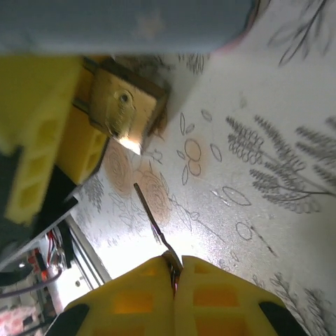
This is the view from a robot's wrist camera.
Between the padlock @ (122,105) and the point at (71,278), what's the distance? I need it in metres. Format: JSON
Answer:
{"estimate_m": 0.392}
Tell which is farther away: the point at (250,176) or the padlock @ (122,105). Format: JSON
Answer:
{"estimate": "padlock @ (122,105)"}
please estimate depth for the point at (278,274)
I need it in metres. Format: JSON
Answer:
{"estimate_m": 0.077}
Report the point-to-point distance between the point at (84,198) and the point at (180,102). I need it in metres. Format: JSON
Answer:
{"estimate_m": 0.174}
Which would the camera see as farther away: the point at (20,200) or the point at (84,198)? Format: JSON
Answer:
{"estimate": "point at (84,198)"}
depth from camera for the point at (232,300)
I need it in metres. Format: JSON
Answer:
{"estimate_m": 0.069}
How far does the camera sit from the point at (180,102)? I need it in metres. Format: JSON
Answer:
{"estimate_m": 0.097}
What depth does the camera see the point at (71,278) at? I need it in metres. Format: JSON
Answer:
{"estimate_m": 0.415}
